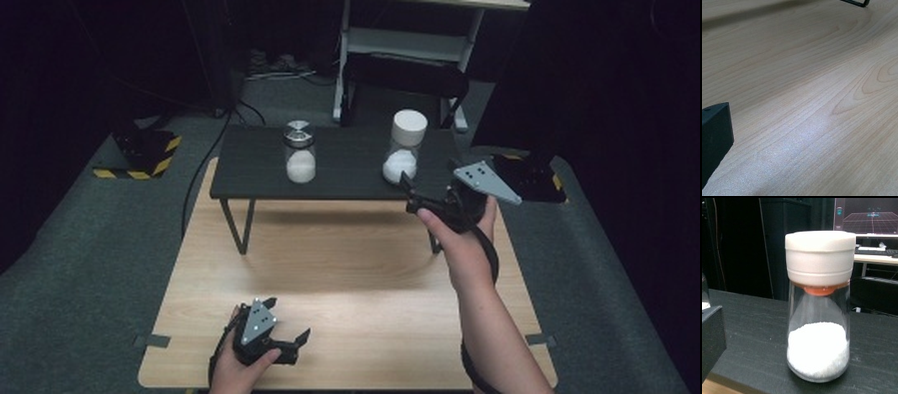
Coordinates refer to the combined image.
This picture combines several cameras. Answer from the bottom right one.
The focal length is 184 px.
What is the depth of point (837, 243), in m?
0.126
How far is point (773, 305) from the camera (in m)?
0.337
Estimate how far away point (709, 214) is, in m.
1.250
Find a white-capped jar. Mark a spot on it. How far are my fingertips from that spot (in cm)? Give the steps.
Where the fingertips would meet: at (811, 309), depth ≈ 11.2 cm
White-capped jar: at (818, 307), depth ≈ 14.6 cm
Forward = object depth - fingertip depth = 14.6 - 11.2 = 3.4 cm
Right of the fingertips ≈ 0.8 cm
Down from the fingertips ≈ 0.1 cm
Distance = √(forward² + right² + down²) = √(3.4² + 0.8² + 0.1²) = 3.5 cm
